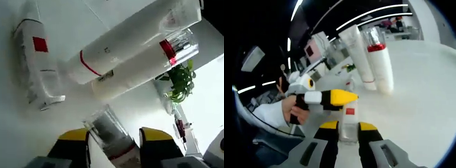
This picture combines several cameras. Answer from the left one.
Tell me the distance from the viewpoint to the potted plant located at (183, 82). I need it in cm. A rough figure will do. 86
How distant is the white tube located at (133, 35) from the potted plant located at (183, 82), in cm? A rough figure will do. 89
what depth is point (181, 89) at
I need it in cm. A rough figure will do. 87
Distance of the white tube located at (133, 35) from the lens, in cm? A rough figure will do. 12
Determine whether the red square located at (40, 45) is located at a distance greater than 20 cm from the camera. no
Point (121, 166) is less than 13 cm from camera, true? yes
